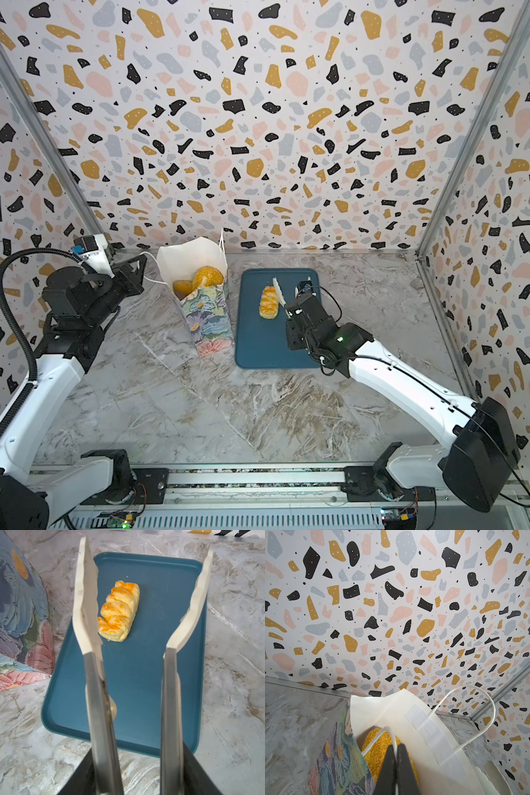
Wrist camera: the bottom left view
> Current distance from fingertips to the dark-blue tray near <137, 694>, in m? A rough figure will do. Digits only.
0.17
